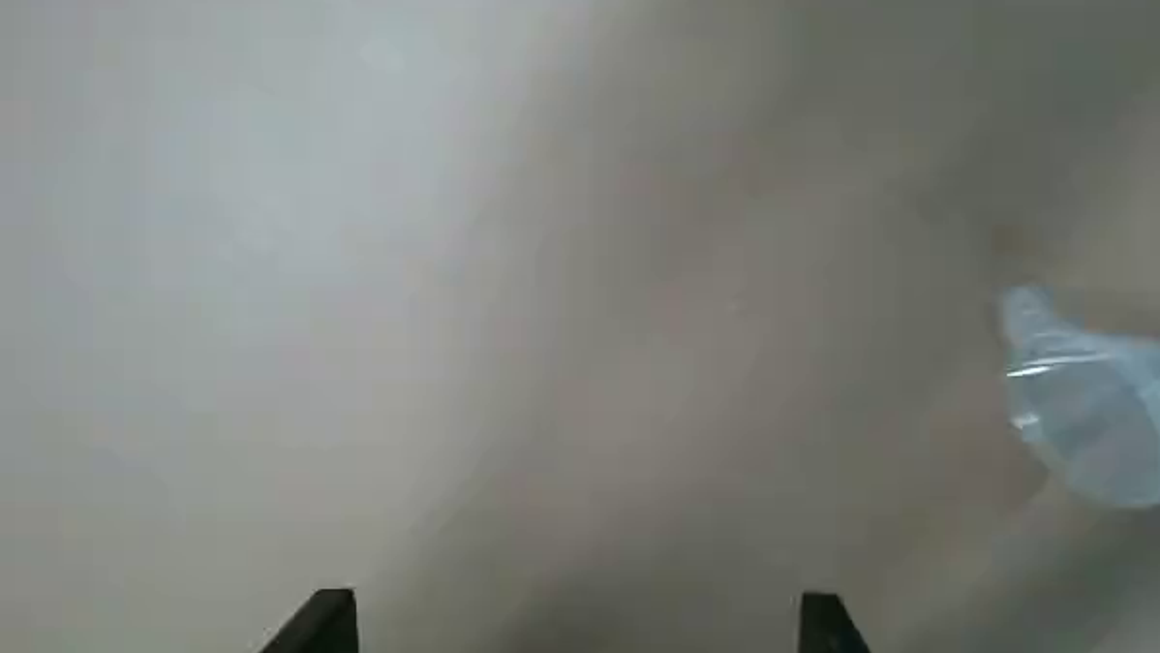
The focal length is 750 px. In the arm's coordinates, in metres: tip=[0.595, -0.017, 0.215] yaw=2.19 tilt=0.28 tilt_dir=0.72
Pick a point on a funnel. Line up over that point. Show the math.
Funnel: pixel (1104, 405)
Going straight down, the gripper lands at: (599, 285)
Gap right in the image ~ 0.259 m
Gap up in the image ~ -0.067 m
Image right, in the arm's axes = (cos(yaw), sin(yaw)) = (cos(2.19), sin(2.19)) = (-0.580, 0.814)
Image up, in the arm's axes = (-sin(yaw), cos(yaw)) = (-0.814, -0.580)
Move = gap right * image right + gap up * image up = 0.259 * (-0.580, 0.814) + (-0.067) * (-0.814, -0.580) = (-0.096, 0.250) m
Goal = tip + move = (0.595, -0.017) + (-0.096, 0.250) = (0.499, 0.233) m
Length of the move = sqrt((-0.096)**2 + 0.250**2) = 0.268 m
Already lined up (within 0.02 m)? 0.268 >= 0.02, so no
